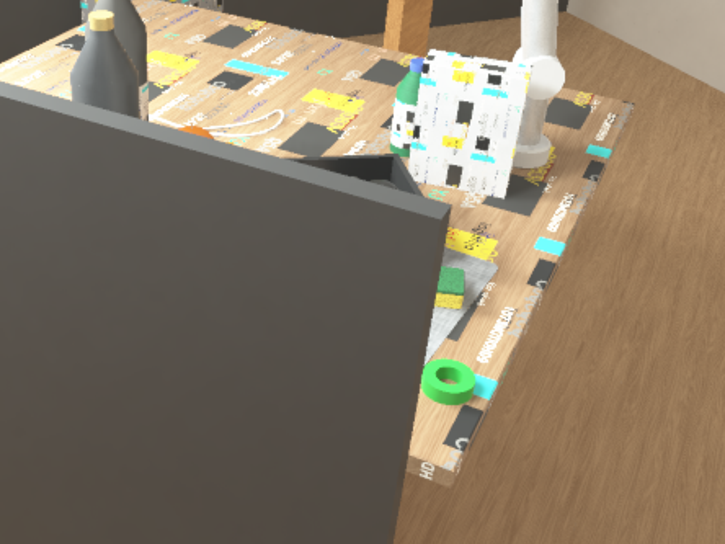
**Question:** What distance is the point at (538, 84) from the camera at? Tell me briefly.
**Answer:** The z-distance from the camera to the point at (538, 84) is 1.54m.

**Question:** How far back from the lens is the point at (459, 387)? Tell me briefly.
**Answer:** Looking through the camera, the point at (459, 387) is about 1.11m away.

**Question:** What is the true 3D distance from the point at (542, 159) to the box at pixel (467, 121)? Tell me briefly.
**Answer:** Between the point at (542, 159) and the box at pixel (467, 121), the distance is 0.20m.

**Question:** What's the camera depth reading for the box at pixel (467, 121)? Tell me briefly.
**Answer:** Measured from the camera, the box at pixel (467, 121) is 1.48m away.

**Question:** Give me the range from the camera to the point at (555, 62). Tell me briefly.
**Answer:** Seen from the camera, the point at (555, 62) lies at a depth of 1.53m.

